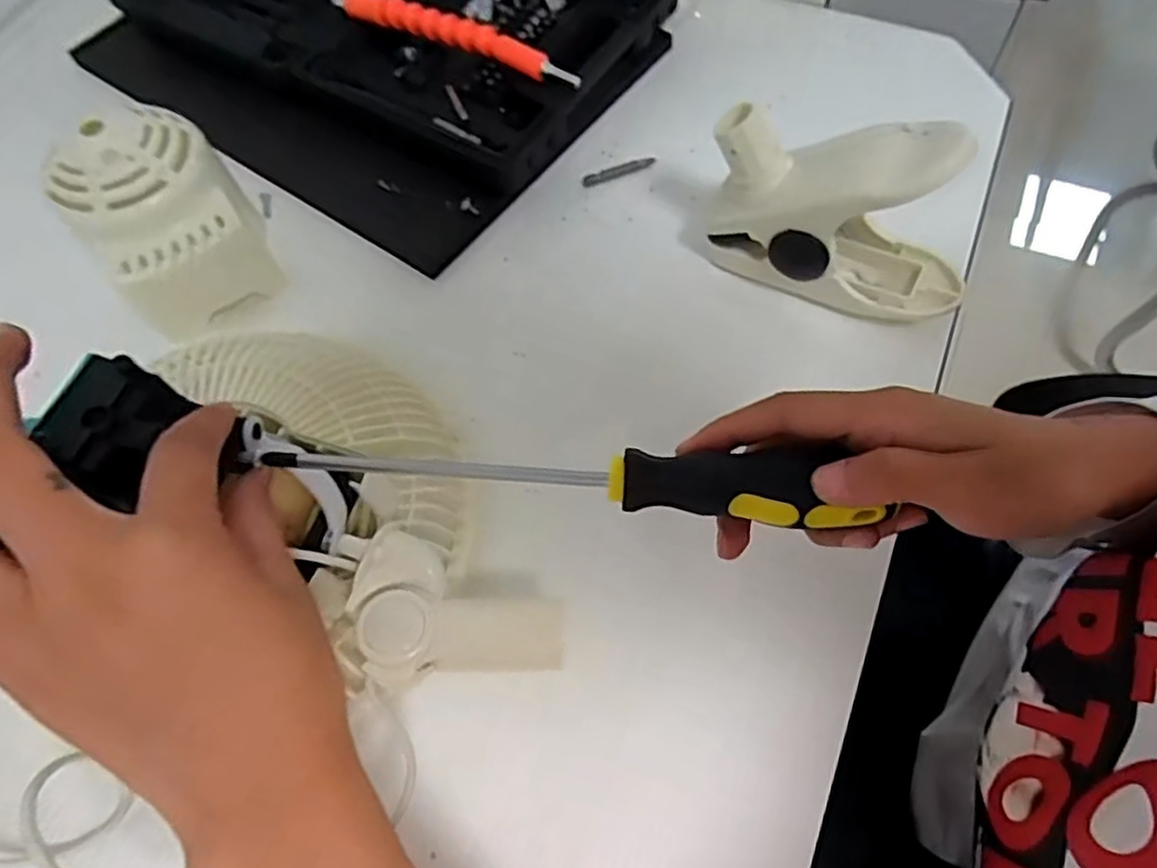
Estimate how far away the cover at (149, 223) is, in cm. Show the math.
Edge pixels: (87, 117), (234, 310)
True span: about 13.1 cm
Span in the image = sqrt((234 - 87)^2 + (310 - 117)^2) = 243 px
Focal length: about 700 px
Depth = focal length * true span / span in the image = 700 * 13.1 / 243 = 37.7 cm
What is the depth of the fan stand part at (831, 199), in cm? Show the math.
Edge pixels: (716, 129), (975, 154)
True span: about 13.6 cm
Span in the image = sqrt((975 - 716)^2 + (154 - 129)^2) = 260 px
Depth = focal length * true span / span in the image = 700 * 13.6 / 260 = 36.6 cm
